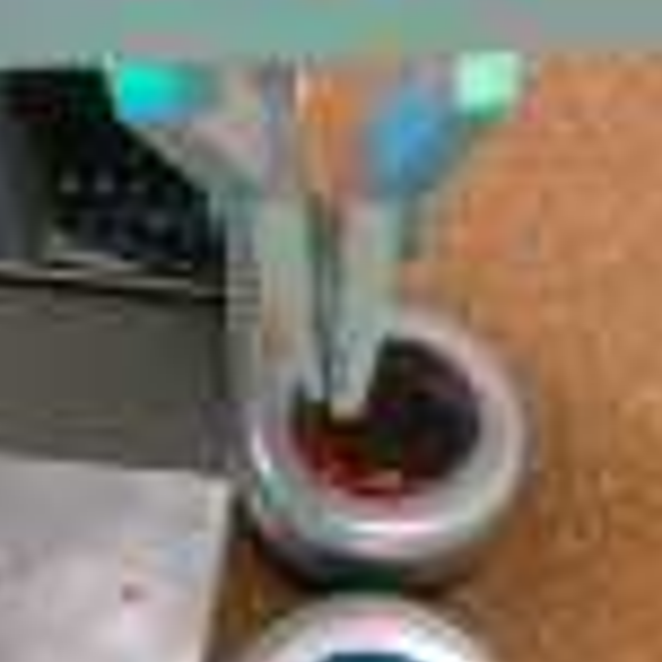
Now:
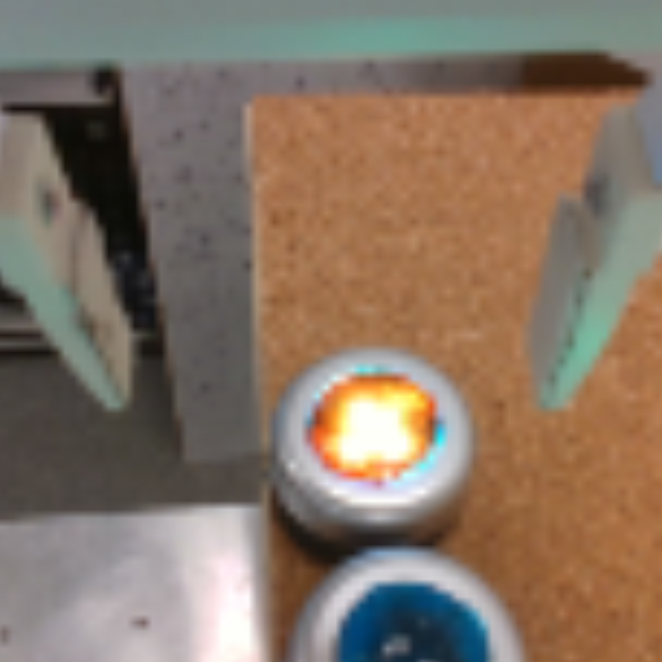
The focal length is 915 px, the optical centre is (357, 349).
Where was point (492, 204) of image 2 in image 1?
[598, 155]
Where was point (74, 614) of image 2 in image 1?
[64, 570]
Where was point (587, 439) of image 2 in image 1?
out of view
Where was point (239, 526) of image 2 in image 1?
hidden
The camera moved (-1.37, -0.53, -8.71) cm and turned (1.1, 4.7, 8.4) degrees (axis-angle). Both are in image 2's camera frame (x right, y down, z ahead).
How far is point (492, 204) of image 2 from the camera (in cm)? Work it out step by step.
Match in image 1: (598, 155)
Lens distortion: small
Without the rotation = (598, 155) rotated by (-1.1, -4.7, -8.4) degrees = (490, 149)
Disparity in y = 149 - 204 = -55 px
Pixels from centre = 149 - 349 = -200 px
Depth = (focal length * move down - pixels from centre * move ahead) / disparity = (915 * (-0.53) - (-200) * (-8.71)) / (-55) = (-484.95 - 1742) / (-55) = -2226.95 / (-55) = 40.5 cm
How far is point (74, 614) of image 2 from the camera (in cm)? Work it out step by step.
Match in image 1: (64, 570)
Lens distortion: small
Without the rotation = (64, 570) rotated by (-1.1, -4.7, -8.4) degrees = (16, 643)
Disparity in x = 16 - 74 = -58 px
Pixels from centre = 16 - 357 = -341 px
Depth = (focal length * move right - pixels from centre * move ahead) / disparity = (915 * (-1.37) - (-341) * (-8.71)) / (-58) = (-1253.55 - 2970.11) / (-58) = -4223.66 / (-58) = 72.8 cm
